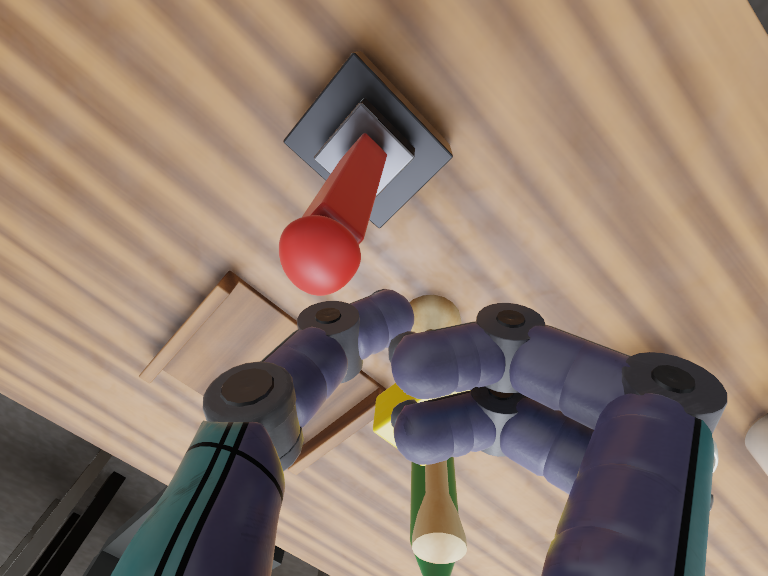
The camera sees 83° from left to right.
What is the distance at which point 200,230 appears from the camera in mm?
450

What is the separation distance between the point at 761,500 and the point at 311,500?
25.11 inches

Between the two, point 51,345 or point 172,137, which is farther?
point 51,345

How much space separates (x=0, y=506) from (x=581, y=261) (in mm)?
2846

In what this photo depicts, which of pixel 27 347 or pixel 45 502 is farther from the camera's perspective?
pixel 45 502

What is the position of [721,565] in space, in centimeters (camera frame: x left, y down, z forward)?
(-52.8, 43.4, 67.4)

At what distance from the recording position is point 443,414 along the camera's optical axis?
0.072m

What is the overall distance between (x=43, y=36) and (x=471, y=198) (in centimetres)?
40.0

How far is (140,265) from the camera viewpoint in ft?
1.562

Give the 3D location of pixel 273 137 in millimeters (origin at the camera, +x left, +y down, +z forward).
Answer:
(102, -139, 397)

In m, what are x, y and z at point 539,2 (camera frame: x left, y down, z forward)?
(-0.120, -0.220, 0.332)

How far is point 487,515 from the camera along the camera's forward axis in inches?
25.72

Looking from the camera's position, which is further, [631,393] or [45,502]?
[45,502]

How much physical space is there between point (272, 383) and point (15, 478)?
8.716ft

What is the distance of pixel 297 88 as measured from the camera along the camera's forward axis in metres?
0.375

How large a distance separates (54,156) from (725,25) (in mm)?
596

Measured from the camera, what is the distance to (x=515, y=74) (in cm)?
35.8

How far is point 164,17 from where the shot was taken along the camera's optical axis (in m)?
0.355

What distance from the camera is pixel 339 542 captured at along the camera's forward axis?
2.354 ft

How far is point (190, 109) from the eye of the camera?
1.279 ft

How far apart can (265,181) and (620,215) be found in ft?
1.123

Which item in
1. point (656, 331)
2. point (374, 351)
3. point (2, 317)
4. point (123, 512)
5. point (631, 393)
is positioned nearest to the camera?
point (631, 393)

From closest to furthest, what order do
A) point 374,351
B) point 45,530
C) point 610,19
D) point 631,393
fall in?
point 631,393
point 374,351
point 610,19
point 45,530
